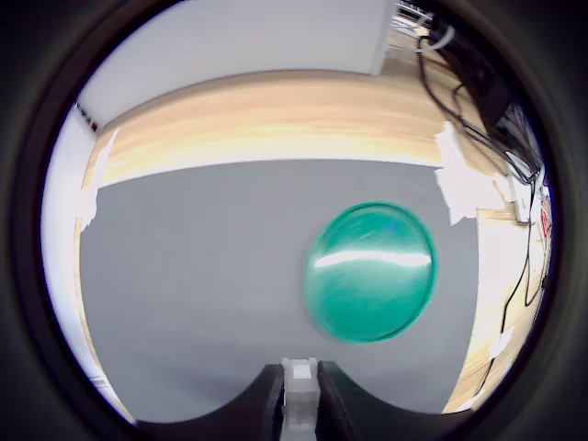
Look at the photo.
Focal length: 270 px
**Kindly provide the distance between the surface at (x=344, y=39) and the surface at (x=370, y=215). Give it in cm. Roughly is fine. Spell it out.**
Fourteen centimetres

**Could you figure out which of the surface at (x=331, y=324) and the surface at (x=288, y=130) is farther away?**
The surface at (x=288, y=130)

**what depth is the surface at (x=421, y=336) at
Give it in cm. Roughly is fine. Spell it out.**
Fourteen centimetres

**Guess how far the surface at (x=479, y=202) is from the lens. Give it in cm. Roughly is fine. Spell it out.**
Sixteen centimetres

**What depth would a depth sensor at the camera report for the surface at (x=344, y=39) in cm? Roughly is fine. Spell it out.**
Fourteen centimetres

